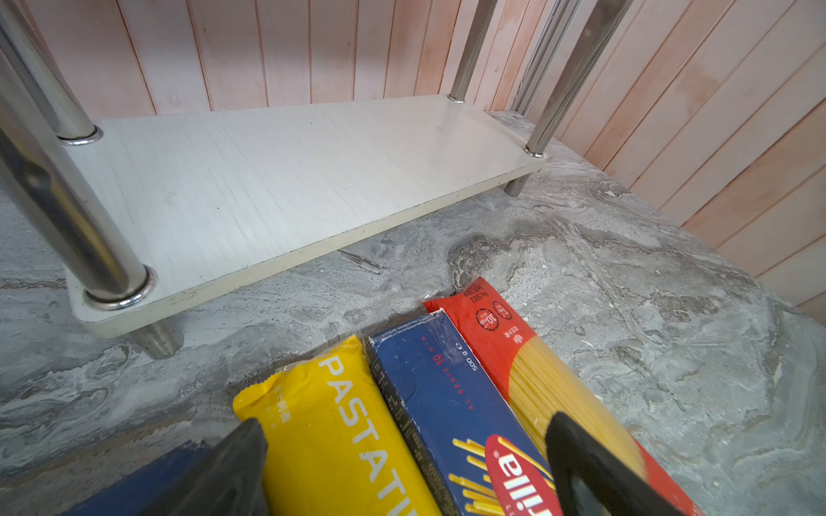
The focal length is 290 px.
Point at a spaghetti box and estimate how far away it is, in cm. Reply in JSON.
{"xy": [483, 465], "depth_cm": 17.0}
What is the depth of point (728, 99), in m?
0.51
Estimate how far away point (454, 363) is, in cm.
20.6
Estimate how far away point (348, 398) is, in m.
0.19
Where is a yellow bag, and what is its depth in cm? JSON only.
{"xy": [340, 466], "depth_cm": 16.2}
